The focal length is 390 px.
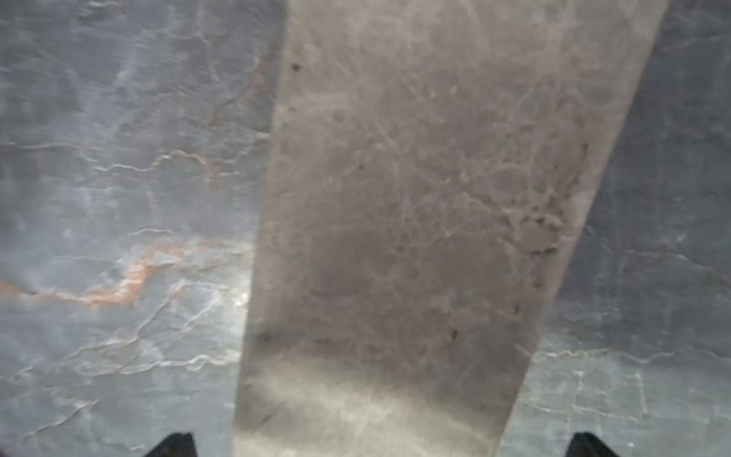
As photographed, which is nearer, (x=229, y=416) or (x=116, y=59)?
(x=116, y=59)

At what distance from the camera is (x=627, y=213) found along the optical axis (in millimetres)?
103

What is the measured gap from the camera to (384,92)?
0.074 meters

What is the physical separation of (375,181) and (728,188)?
0.092m

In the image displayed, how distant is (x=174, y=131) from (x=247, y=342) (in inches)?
2.75

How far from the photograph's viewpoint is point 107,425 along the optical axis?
0.165m

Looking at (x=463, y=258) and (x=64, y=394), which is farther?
(x=64, y=394)

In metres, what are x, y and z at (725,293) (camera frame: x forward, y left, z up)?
(0.103, -0.097, -0.016)

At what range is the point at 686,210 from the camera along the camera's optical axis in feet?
0.329

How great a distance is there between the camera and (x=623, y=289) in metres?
0.108

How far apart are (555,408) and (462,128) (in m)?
0.095

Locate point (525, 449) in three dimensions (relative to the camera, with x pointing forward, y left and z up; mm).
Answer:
(127, -53, -67)

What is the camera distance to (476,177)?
7.3cm

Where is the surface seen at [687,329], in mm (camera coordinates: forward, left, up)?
(107, -90, -26)

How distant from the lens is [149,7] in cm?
11.7

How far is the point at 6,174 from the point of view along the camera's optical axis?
0.143 metres

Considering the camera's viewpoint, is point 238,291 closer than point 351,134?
No

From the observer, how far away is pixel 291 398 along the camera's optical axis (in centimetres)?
9.3

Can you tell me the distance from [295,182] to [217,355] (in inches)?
3.55

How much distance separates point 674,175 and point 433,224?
0.231 ft

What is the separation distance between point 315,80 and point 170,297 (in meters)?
0.101

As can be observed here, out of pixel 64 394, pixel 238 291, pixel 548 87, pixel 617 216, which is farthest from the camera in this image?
pixel 64 394

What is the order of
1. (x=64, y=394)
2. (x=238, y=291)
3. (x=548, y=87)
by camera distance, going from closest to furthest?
(x=548, y=87) < (x=238, y=291) < (x=64, y=394)
